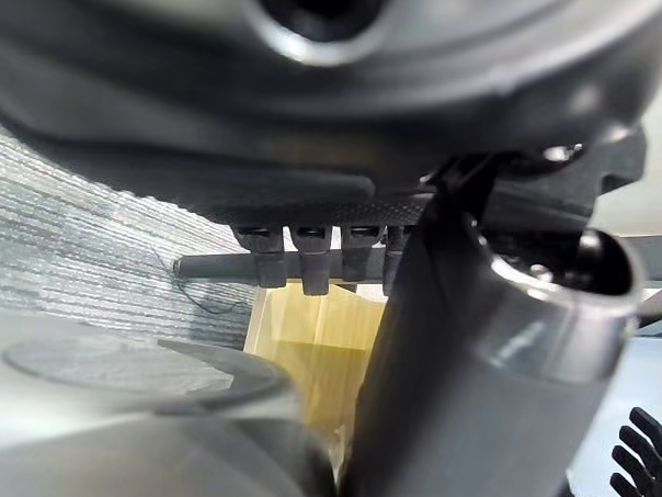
<question>What depth does the camera see point <273, 164> at, in cm? Reply in plain English.</question>
<answer>6.0 cm, roughly.</answer>
<question>which is nearer, point <392, 342> or point <52, 364>
Reply in plain English.</question>
<answer>Point <392, 342> is closest.</answer>
<question>Tell me if point <214, 416> is nearer to the camera than 9 cm.</question>
<answer>No</answer>
<question>is the camera less than 7.6 cm away from point <275, 22></question>
<answer>Yes</answer>
<question>Point <275, 22> from point <392, 342>, distance, in cm? Reply in plain English.</question>
<answer>It's about 6.7 cm.</answer>
